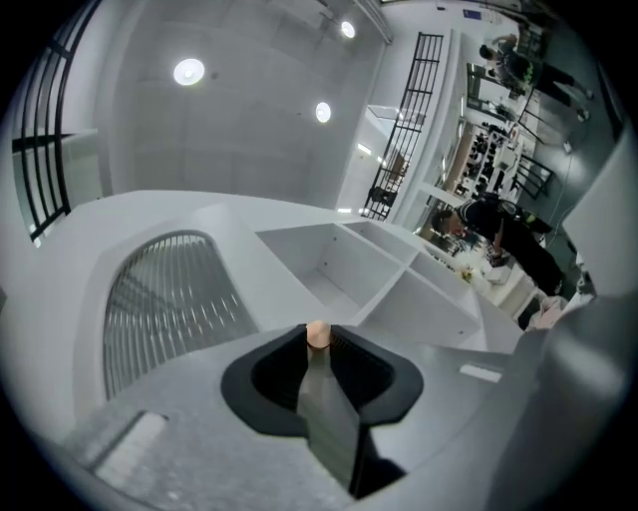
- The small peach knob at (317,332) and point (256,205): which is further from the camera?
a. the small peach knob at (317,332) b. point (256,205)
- b
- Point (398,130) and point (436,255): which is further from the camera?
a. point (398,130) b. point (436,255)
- a
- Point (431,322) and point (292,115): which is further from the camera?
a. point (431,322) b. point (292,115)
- b
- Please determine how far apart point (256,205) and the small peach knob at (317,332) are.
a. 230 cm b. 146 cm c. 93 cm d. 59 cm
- b
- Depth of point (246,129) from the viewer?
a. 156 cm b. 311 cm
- b
